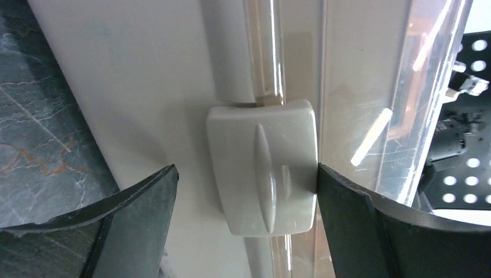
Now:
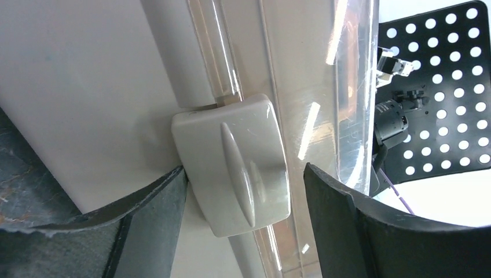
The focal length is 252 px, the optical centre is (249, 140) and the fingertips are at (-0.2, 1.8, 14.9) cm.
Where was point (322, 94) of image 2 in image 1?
[375, 105]
